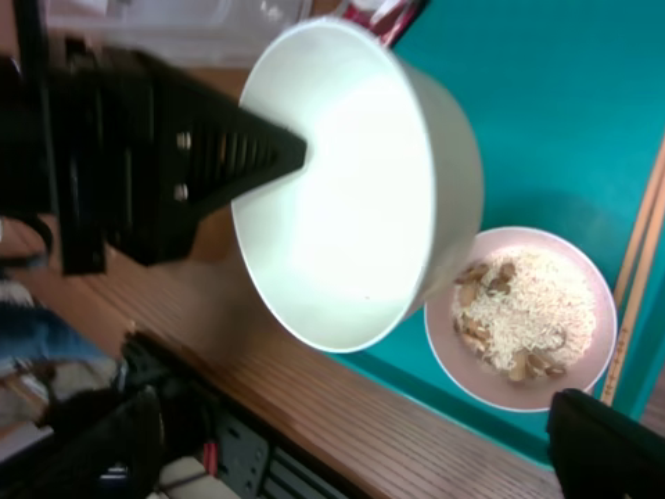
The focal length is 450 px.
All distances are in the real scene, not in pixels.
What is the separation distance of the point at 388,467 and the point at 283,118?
1.031 feet

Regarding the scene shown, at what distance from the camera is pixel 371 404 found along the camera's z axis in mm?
396

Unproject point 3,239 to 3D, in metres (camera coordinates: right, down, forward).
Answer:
(-0.550, -0.018, 0.774)

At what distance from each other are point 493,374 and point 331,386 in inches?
6.24

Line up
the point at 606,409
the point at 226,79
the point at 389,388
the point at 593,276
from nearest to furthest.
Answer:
the point at 606,409, the point at 593,276, the point at 389,388, the point at 226,79

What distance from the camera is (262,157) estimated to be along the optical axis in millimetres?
199

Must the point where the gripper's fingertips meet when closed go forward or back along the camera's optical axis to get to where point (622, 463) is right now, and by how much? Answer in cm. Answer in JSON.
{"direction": "back", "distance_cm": 2.7}

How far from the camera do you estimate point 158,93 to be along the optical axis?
15.4 cm

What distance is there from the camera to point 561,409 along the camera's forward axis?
0.087m

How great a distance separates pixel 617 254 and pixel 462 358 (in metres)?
0.128

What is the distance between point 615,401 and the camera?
293 millimetres

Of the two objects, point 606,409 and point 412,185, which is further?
point 412,185

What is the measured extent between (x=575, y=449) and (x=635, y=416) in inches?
10.02

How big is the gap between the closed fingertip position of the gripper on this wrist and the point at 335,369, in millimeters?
330

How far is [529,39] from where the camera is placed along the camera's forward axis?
1.072 feet

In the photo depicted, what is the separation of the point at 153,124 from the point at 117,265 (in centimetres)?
50.2

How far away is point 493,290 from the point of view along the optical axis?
0.315 metres

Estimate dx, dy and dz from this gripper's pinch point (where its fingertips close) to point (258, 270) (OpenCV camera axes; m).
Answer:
(-0.040, -0.024, 0.126)

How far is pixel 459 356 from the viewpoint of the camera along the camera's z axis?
0.324 meters

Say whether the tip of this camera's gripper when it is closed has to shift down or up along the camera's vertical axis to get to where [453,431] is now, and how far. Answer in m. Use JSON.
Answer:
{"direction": "down", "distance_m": 0.112}

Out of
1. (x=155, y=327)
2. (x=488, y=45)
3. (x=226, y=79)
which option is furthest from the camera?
(x=155, y=327)

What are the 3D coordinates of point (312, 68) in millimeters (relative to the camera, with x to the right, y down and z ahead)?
(-8, -76, 189)

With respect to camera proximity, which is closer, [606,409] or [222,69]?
[606,409]

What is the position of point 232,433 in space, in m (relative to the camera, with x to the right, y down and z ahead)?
(-0.099, 0.181, 0.449)

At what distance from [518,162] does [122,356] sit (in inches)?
19.00

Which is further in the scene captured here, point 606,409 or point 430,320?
point 430,320

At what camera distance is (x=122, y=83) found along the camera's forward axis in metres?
0.143
